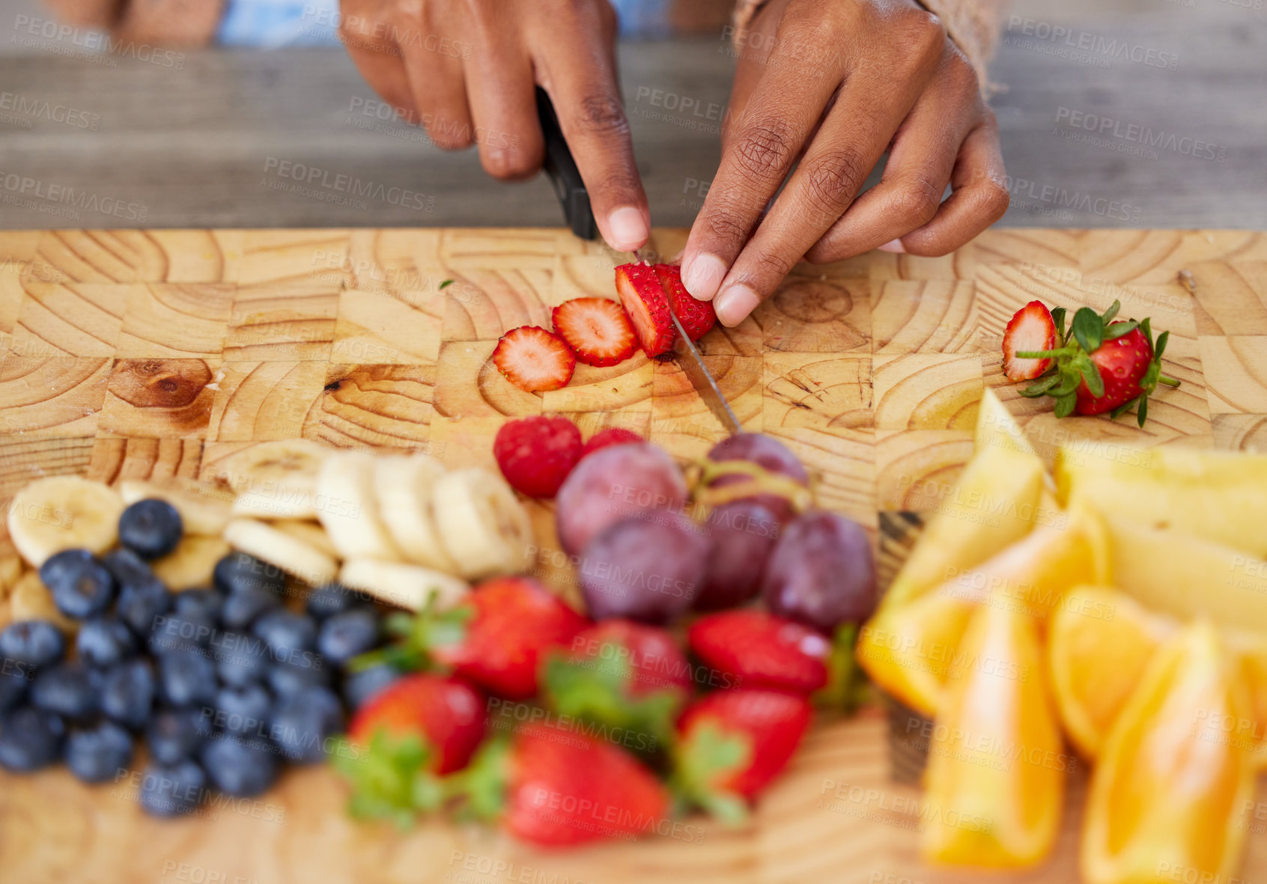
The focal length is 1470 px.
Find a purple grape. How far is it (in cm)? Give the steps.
Pixel: (645, 567)
Edge pixels: (583, 593), (708, 541)
Size in pixels = √((708 − 583)² + (593 − 541)²) = 135 px
Actual size ≈ 2.8 cm
Distance = focal length × actual size ÷ size in pixels = 1470 × 2.8 ÷ 135 = 30.5 cm
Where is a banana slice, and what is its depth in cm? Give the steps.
Pixel: (403, 583)
Edge pixels: (338, 572), (465, 594)
Size in pixels = √((465 − 338)² + (594 − 572)²) = 129 px
Actual size ≈ 2.8 cm
Distance = focal length × actual size ÷ size in pixels = 1470 × 2.8 ÷ 129 = 31.9 cm
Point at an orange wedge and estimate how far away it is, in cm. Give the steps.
Pixel: (994, 748)
Edge pixels: (986, 865), (1003, 599)
Size in pixels = √((1003 − 986)² + (865 − 599)²) = 267 px
Actual size ≈ 5.2 cm
Distance = focal length × actual size ÷ size in pixels = 1470 × 5.2 ÷ 267 = 28.6 cm
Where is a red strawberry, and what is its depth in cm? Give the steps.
Pixel: (563, 788)
Edge pixels: (459, 775), (666, 803)
Size in pixels = √((666 − 459)² + (803 − 775)²) = 209 px
Actual size ≈ 4.0 cm
Distance = focal length × actual size ÷ size in pixels = 1470 × 4.0 ÷ 209 = 28.1 cm
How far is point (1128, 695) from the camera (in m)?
0.295
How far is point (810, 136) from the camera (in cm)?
39.7
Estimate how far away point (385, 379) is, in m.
0.387
